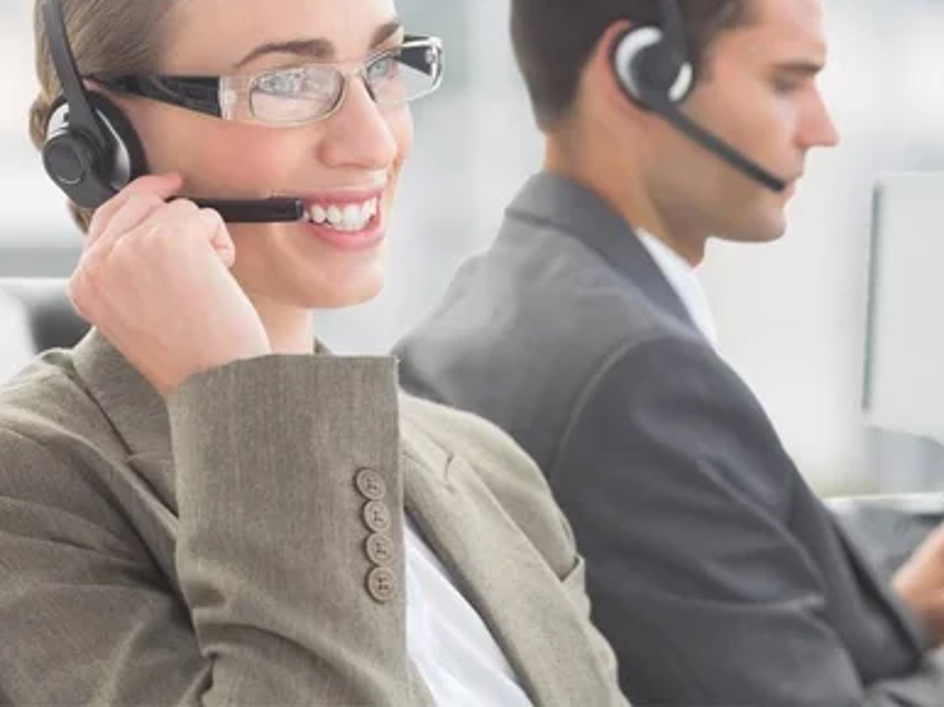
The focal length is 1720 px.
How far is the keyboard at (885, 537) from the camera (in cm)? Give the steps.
Opposite edges: (846, 505), (907, 561)
Real size: about 10.5 cm
Apparent size = sqrt((907 - 846)^2 + (561 - 505)^2) = 83 px
Depth = focal length * real size / apparent size = 1720 * 10.5 / 83 = 217.6 cm
